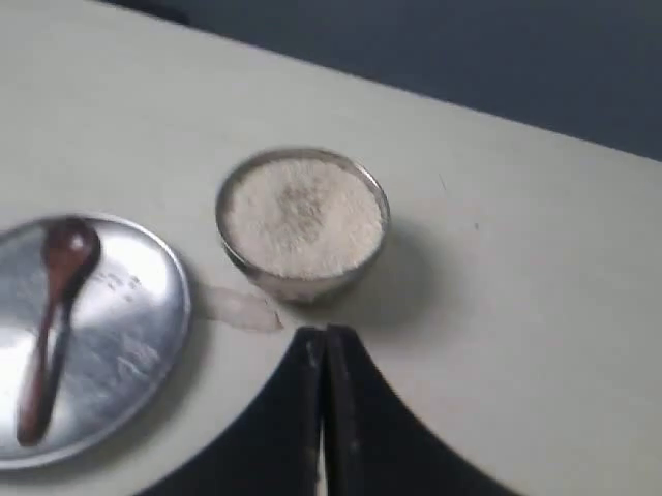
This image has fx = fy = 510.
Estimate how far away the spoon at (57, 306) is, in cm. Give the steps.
Physical size ≈ 18.4 cm
Opposite edges: (25, 446), (78, 218)
Size in pixels = sqrt((78 - 25)^2 + (446 - 218)^2) = 234 px
Distance = focal length * physical size / size in pixels = 510 * 18.4 / 234 = 40.1 cm
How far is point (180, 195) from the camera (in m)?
0.48
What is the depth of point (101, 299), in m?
0.41
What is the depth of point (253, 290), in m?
0.42
